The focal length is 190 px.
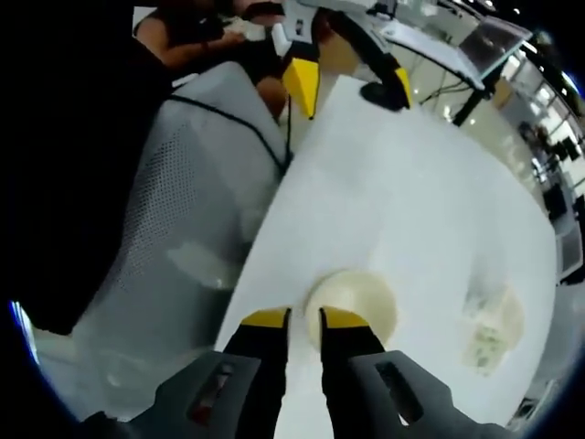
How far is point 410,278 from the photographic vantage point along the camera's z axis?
226 mm

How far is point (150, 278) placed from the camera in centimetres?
15.1

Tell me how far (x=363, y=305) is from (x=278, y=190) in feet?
0.606

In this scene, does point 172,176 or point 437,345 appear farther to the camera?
point 437,345

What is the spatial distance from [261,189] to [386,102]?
316mm

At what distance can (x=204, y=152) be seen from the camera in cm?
17.0

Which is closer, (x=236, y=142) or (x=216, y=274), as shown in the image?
(x=236, y=142)

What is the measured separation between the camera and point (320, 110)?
1.032 ft

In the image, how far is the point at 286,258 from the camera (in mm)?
230

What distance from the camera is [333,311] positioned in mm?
105

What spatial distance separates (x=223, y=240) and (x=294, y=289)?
0.104m

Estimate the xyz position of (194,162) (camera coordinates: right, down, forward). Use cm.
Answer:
(-10.7, -6.0, 16.5)

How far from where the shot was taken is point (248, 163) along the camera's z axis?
0.733 ft

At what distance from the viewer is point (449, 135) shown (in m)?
0.325

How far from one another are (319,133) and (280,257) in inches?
8.15

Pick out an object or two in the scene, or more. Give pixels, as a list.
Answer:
- grey mesh chair [175, 229]

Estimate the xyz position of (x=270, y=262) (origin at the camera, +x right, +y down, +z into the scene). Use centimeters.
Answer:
(-3.9, 4.7, 22.7)

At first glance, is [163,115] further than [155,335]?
No
